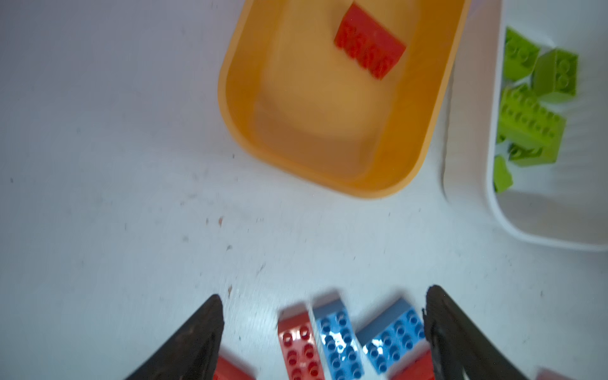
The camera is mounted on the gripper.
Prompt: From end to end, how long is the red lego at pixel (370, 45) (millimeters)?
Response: 62 millimeters

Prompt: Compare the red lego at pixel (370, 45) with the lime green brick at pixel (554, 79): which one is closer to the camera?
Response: the red lego

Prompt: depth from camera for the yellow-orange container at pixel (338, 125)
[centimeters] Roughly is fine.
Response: 22 centimeters

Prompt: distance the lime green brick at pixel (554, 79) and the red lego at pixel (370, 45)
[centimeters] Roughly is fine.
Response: 22 centimeters

